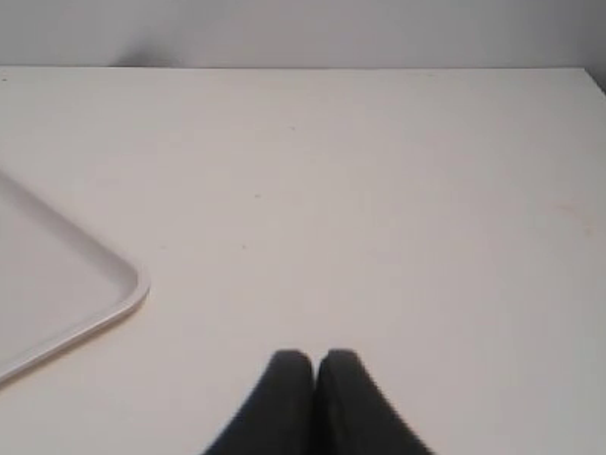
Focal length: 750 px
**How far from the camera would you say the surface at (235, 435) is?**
3.5 inches

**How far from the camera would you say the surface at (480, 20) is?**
27.3 inches

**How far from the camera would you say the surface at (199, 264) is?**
18.0 inches

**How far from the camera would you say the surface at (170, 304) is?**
16.8 inches

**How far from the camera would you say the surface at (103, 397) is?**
14.4 inches

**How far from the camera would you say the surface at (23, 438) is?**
13.6 inches

